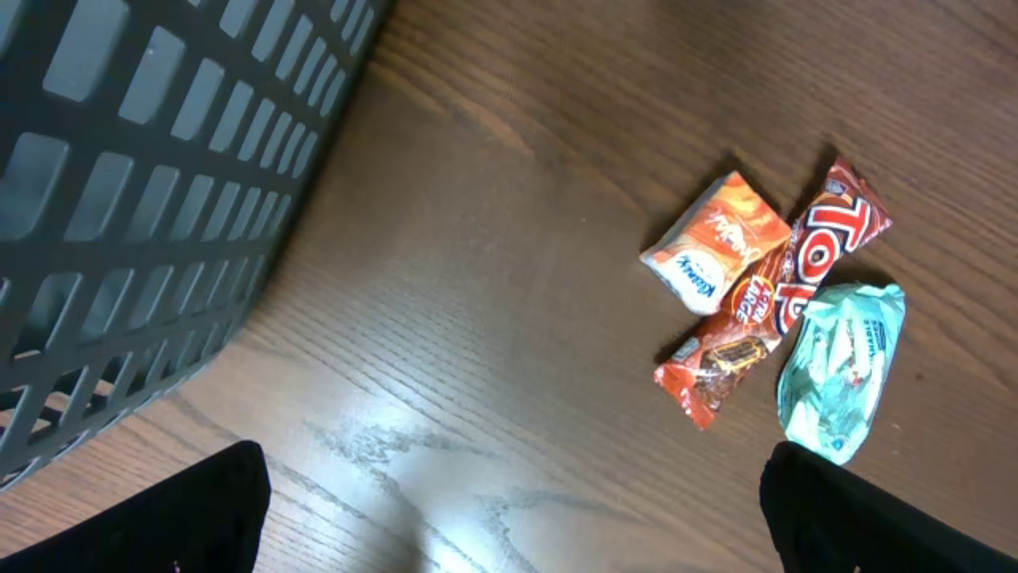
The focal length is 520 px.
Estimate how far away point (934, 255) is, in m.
0.334
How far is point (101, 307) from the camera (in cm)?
16.3
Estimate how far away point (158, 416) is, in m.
0.340
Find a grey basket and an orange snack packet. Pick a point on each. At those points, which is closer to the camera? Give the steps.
Grey basket: at (175, 96), depth ≈ 15.1 cm
Orange snack packet: at (729, 229), depth ≈ 29.8 cm
Comparison: 15.1 < 29.8
Closer: grey basket
